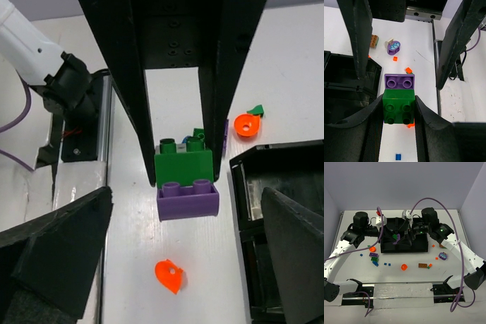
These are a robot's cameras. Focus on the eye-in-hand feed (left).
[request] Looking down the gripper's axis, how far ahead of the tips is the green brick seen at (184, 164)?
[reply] Looks like 0.5 in.
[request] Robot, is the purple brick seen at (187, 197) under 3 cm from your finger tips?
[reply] Yep.
